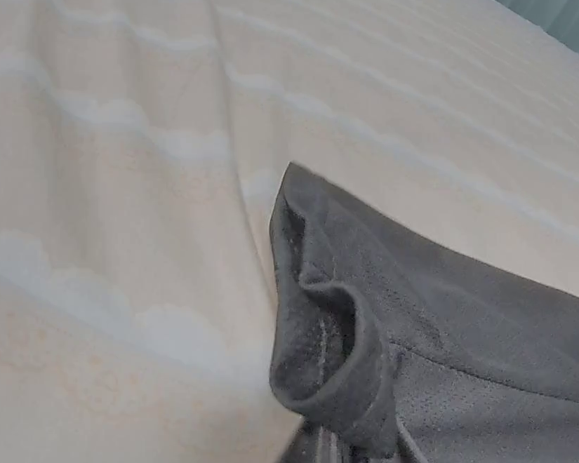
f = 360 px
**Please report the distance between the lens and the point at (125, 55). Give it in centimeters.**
17.5

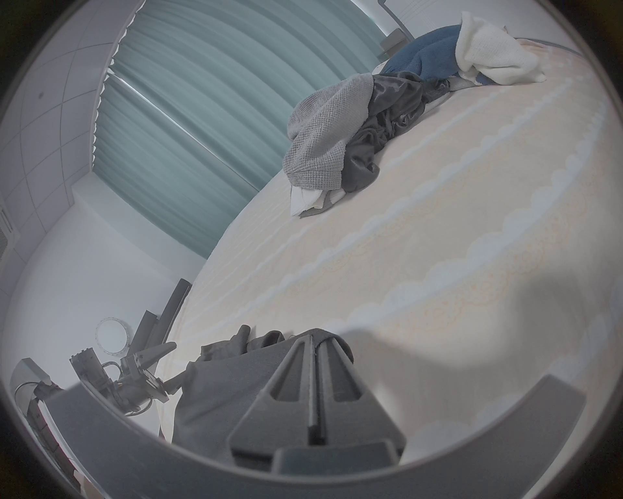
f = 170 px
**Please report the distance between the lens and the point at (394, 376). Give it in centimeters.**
6.9

